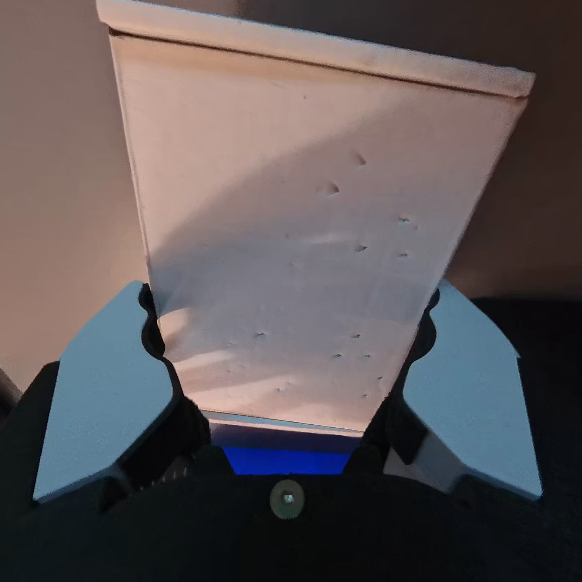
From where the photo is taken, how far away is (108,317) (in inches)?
3.80

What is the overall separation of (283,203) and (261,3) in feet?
0.338

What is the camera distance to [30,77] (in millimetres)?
154

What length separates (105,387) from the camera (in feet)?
0.240

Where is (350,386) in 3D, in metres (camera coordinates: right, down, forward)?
(0.027, 0.043, 0.134)

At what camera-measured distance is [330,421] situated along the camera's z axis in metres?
0.148

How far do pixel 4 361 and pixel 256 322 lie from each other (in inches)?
12.70

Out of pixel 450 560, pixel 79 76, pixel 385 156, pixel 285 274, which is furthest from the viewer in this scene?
pixel 79 76

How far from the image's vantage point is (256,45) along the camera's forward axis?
0.070m

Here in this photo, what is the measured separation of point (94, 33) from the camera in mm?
140

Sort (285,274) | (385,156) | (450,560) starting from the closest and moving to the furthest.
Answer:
(450,560)
(385,156)
(285,274)

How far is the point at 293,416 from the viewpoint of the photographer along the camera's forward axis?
148mm

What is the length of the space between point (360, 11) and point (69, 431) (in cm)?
17.6

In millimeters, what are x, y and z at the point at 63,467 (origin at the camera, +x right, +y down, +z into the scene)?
(-44, 34, 57)

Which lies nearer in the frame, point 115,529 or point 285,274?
point 115,529

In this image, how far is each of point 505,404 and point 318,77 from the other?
0.292ft

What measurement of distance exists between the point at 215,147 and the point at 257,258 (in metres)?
0.036

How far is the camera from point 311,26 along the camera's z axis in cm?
13.0

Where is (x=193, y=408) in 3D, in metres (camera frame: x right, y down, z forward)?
(-0.030, 0.036, 0.092)

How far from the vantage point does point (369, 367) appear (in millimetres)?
127

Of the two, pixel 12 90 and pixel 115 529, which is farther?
pixel 12 90

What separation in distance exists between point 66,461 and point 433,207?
10.8cm

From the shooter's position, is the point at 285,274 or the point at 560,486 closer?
the point at 560,486
